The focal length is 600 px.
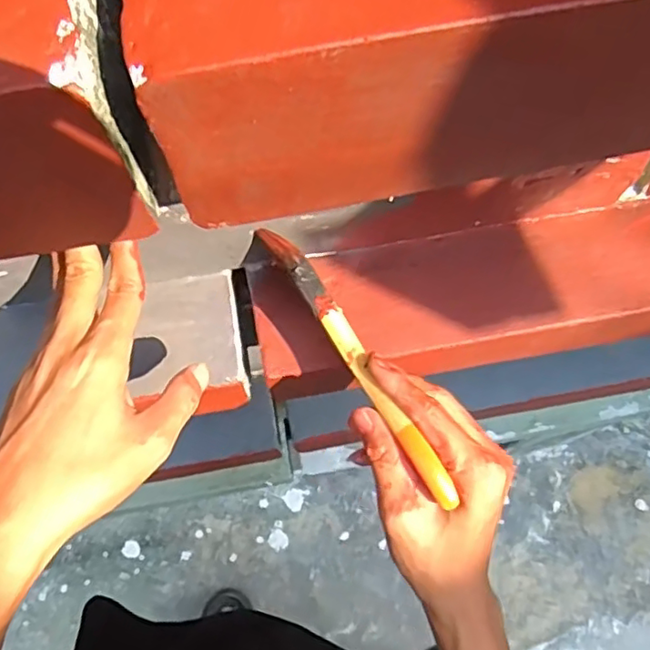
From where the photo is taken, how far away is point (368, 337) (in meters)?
0.425

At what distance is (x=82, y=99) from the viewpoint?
153mm

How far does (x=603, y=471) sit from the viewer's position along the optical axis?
1395mm

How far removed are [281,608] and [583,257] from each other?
1.163m

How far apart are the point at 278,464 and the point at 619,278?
0.638 m

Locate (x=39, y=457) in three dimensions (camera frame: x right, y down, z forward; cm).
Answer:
(-13.2, 6.1, 28.0)

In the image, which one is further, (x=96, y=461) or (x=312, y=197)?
(x=96, y=461)

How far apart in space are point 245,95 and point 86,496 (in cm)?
21.0

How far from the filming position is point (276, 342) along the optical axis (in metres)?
0.418

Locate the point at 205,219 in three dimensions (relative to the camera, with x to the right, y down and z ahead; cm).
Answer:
(-4.2, -3.7, 21.2)

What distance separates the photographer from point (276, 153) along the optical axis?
184 millimetres

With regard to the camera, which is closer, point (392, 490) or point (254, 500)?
point (392, 490)

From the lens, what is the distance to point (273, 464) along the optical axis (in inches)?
36.98

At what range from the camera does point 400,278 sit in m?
0.437

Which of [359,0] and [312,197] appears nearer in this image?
[359,0]

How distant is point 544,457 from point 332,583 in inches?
22.48

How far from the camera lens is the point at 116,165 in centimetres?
17.7

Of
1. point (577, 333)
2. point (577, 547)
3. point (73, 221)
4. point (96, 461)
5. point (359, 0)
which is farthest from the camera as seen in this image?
point (577, 547)

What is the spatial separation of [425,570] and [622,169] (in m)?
0.286

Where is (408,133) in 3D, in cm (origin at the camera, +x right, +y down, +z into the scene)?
(2.6, -5.9, 18.7)

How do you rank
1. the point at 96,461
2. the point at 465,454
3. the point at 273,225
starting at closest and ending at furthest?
1. the point at 96,461
2. the point at 465,454
3. the point at 273,225

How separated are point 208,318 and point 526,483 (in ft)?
3.908

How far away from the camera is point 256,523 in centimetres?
139.5
